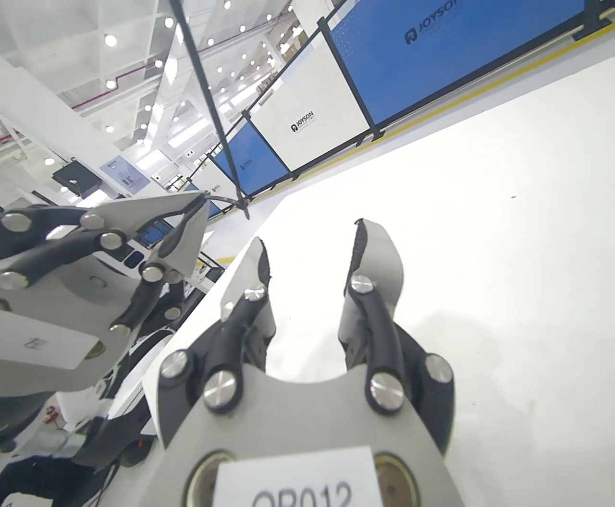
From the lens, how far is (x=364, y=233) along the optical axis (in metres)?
0.109

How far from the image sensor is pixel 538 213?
0.615 ft

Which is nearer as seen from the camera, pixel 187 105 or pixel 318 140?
pixel 318 140

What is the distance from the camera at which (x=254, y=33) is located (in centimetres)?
562.6

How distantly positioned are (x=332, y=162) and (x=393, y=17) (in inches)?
48.65

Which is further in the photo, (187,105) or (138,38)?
(187,105)

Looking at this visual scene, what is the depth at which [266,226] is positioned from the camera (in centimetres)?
60.2

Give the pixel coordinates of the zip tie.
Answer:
(206, 96)

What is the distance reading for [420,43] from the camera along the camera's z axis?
1624 mm

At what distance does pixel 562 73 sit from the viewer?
1.209 meters

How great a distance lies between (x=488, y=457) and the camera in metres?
0.116

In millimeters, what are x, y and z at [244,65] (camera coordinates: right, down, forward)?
(-1771, -4772, 5756)

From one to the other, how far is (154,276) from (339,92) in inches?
98.03

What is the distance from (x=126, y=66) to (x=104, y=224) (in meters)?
7.042

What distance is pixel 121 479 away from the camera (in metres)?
1.304

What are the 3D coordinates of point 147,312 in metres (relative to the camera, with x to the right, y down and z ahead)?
(-0.084, 0.036, 0.110)

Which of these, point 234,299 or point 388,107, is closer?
point 234,299

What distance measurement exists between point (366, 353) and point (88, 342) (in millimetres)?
134
